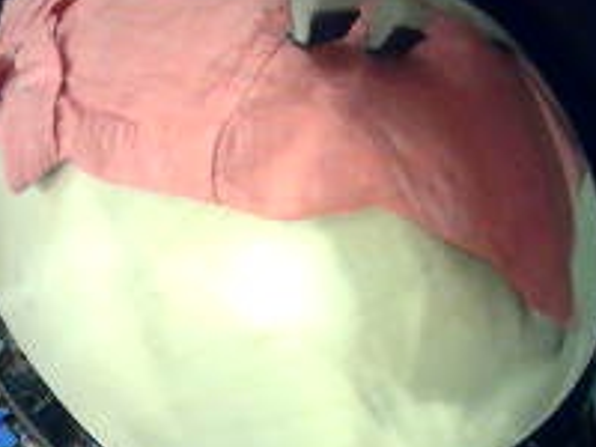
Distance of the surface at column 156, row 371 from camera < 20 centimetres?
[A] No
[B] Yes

B

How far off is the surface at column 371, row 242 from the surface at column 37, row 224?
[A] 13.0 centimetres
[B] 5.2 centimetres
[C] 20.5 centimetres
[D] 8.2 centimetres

C

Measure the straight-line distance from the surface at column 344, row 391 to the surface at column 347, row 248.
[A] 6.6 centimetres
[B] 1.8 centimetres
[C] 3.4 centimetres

A

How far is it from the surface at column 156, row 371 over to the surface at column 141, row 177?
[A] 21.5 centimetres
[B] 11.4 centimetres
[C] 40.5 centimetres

B

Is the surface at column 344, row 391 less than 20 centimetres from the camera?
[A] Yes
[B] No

A

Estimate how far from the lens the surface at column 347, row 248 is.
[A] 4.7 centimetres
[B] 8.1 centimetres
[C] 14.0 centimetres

B

